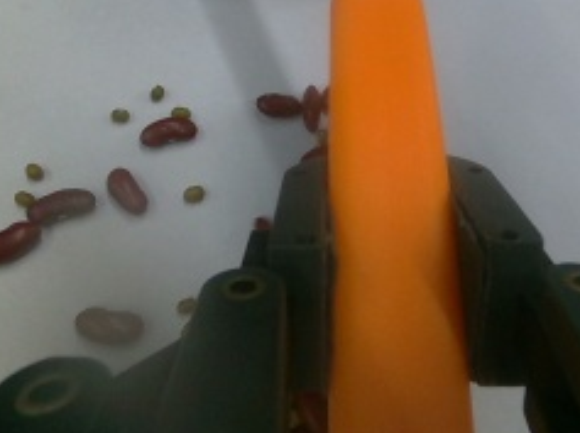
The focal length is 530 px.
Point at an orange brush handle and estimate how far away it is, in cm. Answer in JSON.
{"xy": [402, 409], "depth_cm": 7.3}
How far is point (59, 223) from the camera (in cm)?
15.0
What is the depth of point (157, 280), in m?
0.147
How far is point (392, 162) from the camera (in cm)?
8.7
